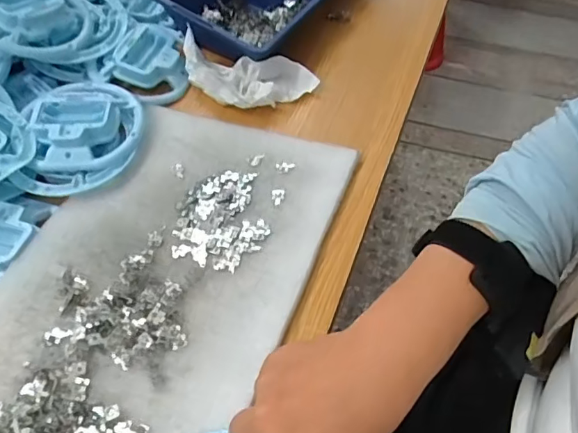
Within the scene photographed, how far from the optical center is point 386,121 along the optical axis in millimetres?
474

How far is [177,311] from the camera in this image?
14.91 inches

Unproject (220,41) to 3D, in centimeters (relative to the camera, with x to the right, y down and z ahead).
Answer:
(-6.2, -16.7, 48.9)

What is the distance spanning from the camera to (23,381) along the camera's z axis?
0.36 meters

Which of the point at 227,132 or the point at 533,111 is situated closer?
the point at 227,132

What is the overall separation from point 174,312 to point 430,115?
114.0 cm

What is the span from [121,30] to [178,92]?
0.268ft

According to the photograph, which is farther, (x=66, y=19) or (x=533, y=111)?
(x=533, y=111)

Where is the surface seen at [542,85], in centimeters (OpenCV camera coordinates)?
(71.6, -37.3, 130.9)

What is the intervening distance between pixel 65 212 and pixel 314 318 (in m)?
0.22

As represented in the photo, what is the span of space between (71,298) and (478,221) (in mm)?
293

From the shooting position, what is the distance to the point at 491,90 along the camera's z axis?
135.8cm

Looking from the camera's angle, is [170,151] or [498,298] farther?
[170,151]

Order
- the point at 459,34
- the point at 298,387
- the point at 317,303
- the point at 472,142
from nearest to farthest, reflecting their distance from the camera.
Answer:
the point at 298,387 < the point at 317,303 < the point at 472,142 < the point at 459,34

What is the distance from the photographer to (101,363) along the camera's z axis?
0.36m

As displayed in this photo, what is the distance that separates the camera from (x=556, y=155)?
284 millimetres

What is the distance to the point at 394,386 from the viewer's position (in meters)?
0.26

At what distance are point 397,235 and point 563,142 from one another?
2.984 ft

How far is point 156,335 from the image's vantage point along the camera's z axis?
368 mm

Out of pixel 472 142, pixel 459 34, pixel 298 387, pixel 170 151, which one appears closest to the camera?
pixel 298 387

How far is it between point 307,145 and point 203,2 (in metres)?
0.21

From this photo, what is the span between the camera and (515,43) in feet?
4.65

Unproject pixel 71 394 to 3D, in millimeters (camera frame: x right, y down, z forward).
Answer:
(-138, 116, 354)
